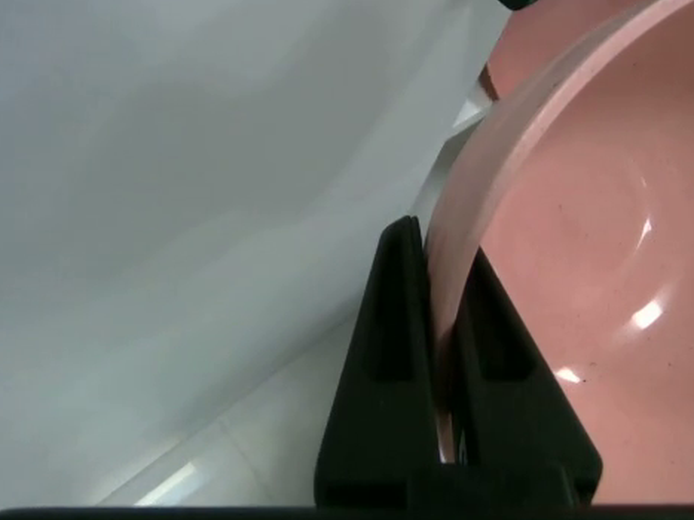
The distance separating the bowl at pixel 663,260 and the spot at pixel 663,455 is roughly 0.060 m.
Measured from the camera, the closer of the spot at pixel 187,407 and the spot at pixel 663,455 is the spot at pixel 663,455.
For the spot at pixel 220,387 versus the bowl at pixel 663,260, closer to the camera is the bowl at pixel 663,260.
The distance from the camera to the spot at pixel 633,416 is 0.141 m.
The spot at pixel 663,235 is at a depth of 0.142 m.
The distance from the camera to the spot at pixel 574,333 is 0.146 m.
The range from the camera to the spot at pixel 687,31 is 0.106 m.
